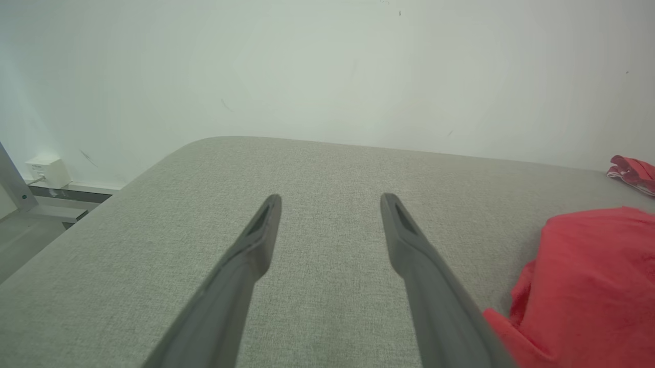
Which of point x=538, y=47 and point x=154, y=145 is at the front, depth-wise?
Looks like point x=538, y=47.
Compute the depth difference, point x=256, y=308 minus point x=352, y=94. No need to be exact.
-0.42 meters.
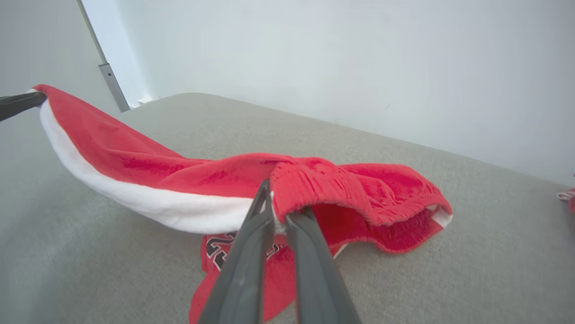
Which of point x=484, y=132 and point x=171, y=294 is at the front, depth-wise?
Looks like point x=171, y=294.
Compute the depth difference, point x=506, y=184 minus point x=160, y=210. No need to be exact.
0.12 meters.
